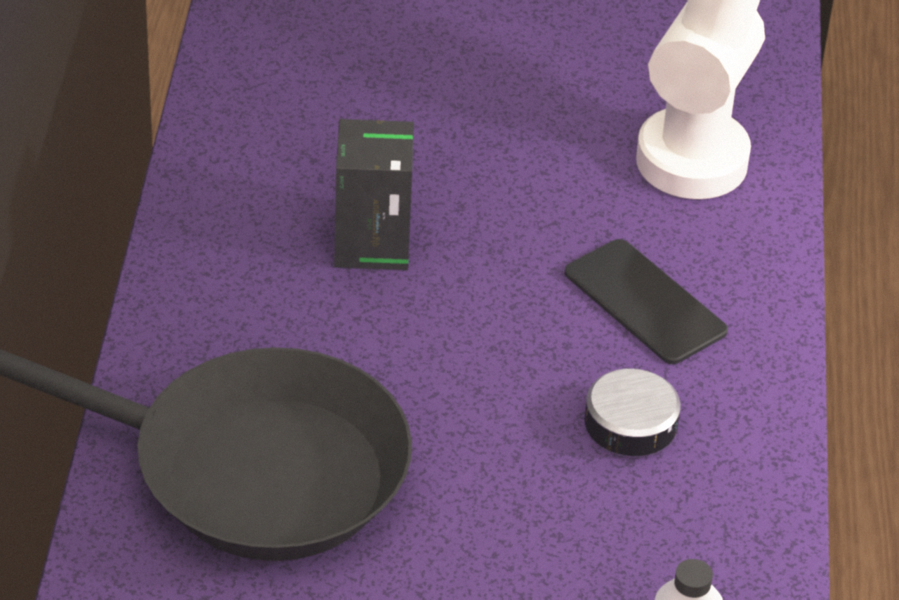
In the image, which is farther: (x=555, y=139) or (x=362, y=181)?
(x=555, y=139)

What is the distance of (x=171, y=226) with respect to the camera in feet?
8.644

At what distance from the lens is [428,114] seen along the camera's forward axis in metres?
2.773

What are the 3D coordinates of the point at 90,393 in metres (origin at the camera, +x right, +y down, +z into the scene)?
(-0.318, 0.082, 2.393)

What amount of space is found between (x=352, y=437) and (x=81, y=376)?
31.71 inches

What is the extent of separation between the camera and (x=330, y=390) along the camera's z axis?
2455 millimetres

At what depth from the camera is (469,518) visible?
2.377 metres

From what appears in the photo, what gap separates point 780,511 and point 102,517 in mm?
598

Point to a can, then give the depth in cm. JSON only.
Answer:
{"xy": [632, 412], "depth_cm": 243.0}

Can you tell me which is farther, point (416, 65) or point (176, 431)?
point (416, 65)

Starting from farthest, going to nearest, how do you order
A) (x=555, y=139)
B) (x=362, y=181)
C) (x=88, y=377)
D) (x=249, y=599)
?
1. (x=88, y=377)
2. (x=555, y=139)
3. (x=362, y=181)
4. (x=249, y=599)

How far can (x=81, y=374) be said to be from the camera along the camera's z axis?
124.34 inches

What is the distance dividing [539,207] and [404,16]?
0.329 m

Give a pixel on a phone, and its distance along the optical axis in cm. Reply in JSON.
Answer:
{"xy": [646, 301], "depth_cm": 257.4}

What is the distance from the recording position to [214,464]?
2.405 metres

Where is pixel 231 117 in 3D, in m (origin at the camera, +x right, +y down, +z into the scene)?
(-0.222, -0.186, 2.757)

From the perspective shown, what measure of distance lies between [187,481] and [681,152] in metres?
0.628

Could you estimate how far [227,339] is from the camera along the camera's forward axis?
8.285ft

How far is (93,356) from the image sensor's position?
3.236m
